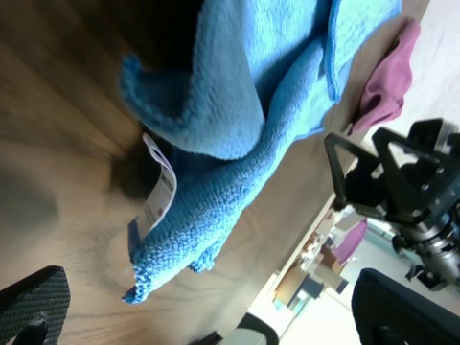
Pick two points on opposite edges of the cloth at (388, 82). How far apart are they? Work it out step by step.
True size ≈ 18.2 cm
Edges: (374, 123), (411, 19)
Size in pixels = √((411 − 374)² + (123 − 19)²) = 110 px
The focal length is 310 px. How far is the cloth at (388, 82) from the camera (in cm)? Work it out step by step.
Depth = focal length × true size / size in pixels = 310 × 18.2 / 110 = 51.3 cm
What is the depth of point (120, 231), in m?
0.151
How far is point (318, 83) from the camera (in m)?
0.185
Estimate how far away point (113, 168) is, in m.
0.122
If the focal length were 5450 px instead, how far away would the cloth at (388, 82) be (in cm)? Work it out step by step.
Depth = focal length × true size / size in pixels = 5450 × 18.2 / 110 = 901.7 cm
